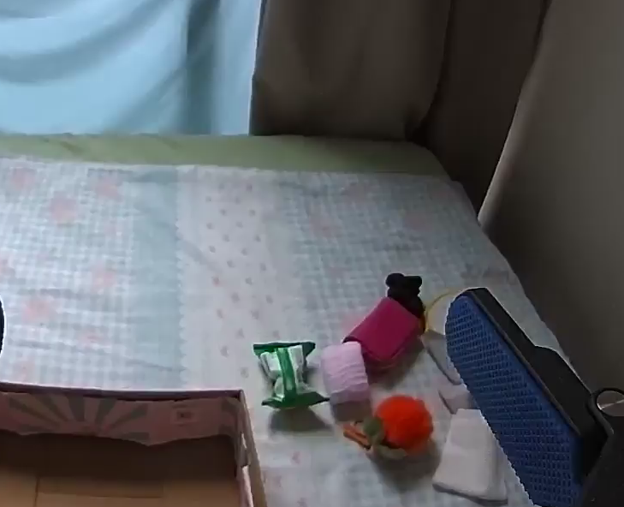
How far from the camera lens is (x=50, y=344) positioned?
62.2cm

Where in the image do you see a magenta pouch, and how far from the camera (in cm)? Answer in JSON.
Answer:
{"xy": [386, 331], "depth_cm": 68.6}

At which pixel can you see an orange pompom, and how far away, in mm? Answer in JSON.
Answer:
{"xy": [403, 421], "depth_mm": 573}

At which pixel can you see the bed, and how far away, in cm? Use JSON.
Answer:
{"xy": [74, 233], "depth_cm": 76.7}

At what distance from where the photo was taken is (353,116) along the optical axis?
1.060 metres

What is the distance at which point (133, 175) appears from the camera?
0.884 metres

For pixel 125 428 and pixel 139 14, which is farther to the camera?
pixel 139 14

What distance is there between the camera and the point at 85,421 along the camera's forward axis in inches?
20.35

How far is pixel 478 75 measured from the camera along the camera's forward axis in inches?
40.07

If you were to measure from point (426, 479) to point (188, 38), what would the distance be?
1001 millimetres

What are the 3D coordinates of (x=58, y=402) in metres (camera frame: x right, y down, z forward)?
(-0.252, 0.166, 0.490)

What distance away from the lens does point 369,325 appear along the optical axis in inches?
27.08

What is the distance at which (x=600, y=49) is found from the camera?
78.6 centimetres

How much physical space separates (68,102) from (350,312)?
2.783 feet

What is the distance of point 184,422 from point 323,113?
714mm

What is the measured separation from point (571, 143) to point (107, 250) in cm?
84.0

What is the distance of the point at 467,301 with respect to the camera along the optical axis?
0.116m

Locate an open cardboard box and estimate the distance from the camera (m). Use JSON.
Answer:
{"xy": [99, 498], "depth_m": 0.494}

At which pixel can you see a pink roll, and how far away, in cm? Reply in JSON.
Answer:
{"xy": [345, 374], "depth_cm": 62.6}

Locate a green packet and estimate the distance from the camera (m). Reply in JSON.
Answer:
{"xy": [289, 370], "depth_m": 0.615}

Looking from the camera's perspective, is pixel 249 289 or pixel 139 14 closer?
pixel 249 289

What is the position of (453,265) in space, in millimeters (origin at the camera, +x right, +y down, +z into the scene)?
(232, 26, 848)

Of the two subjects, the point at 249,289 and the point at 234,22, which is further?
the point at 234,22
